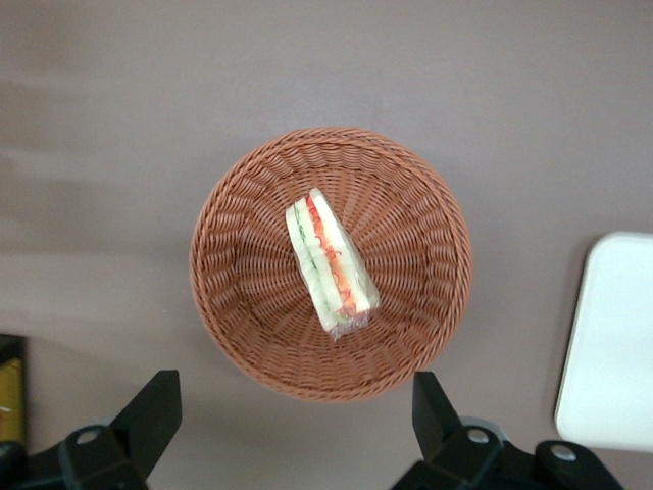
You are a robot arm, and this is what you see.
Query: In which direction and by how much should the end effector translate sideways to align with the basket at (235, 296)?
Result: left by 9.5cm
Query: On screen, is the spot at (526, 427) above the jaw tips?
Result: no
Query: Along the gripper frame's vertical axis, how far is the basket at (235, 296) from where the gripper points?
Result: down by 4.9cm
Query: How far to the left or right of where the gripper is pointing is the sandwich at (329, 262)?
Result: right by 1.3cm
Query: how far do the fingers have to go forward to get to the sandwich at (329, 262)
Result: 20.6cm
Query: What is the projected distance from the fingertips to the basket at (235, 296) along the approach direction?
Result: 28.9cm
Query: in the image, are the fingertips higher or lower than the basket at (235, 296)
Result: lower
